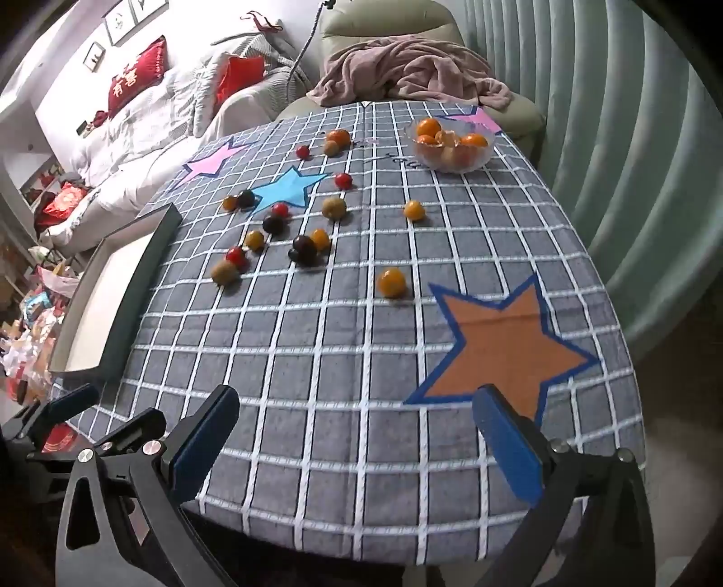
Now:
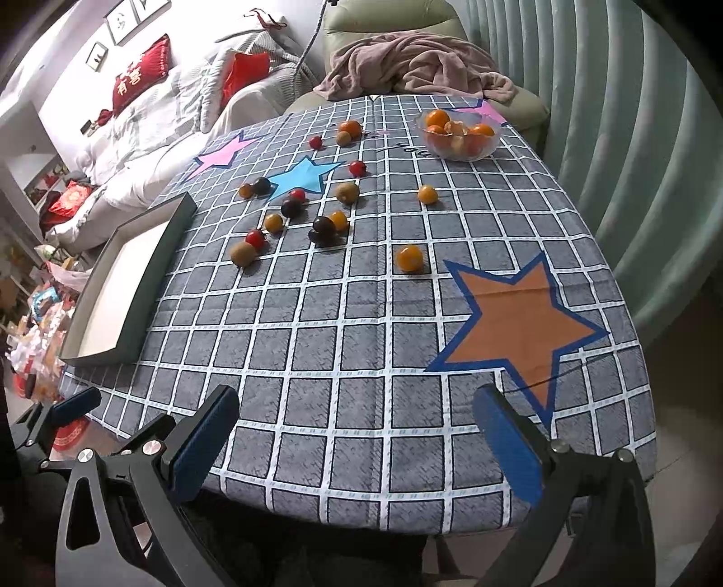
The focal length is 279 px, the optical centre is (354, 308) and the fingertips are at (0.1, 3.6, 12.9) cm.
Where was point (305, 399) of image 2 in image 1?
[280, 429]
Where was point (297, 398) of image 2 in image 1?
[272, 427]
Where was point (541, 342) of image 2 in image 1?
[528, 372]
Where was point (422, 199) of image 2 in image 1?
[408, 215]
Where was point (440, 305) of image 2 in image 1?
[422, 334]
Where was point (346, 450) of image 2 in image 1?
[320, 483]
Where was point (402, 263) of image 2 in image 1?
[384, 287]
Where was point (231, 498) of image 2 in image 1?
[210, 521]
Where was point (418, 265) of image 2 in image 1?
[401, 289]
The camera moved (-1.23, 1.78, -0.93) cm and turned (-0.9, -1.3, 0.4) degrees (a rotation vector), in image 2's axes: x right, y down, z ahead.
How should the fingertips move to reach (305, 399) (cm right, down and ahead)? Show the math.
In image 1: (280, 429)
Lens distortion: too large to triangulate
Depth by eye ≈ 19.3 cm
Right of the camera ≈ -3.6 cm
Down from the camera ≈ 6.6 cm
From the fingertips = (right, down, depth) - fingertips = (-3.6, 6.6, 19.3) - (0.1, 3.6, 12.9) = (-3.7, 3.0, 6.4) cm
Would closing now pinch that exact spot? no
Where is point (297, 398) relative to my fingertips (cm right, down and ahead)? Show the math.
In image 1: (272, 427)
Lens distortion: too large to triangulate
Depth by eye ≈ 19.4 cm
Right of the camera ≈ -4.2 cm
Down from the camera ≈ 6.5 cm
From the fingertips = (right, down, depth) - fingertips = (-4.2, 6.5, 19.4) - (0.1, 3.6, 12.9) = (-4.3, 2.9, 6.5) cm
Would closing now pinch that exact spot? no
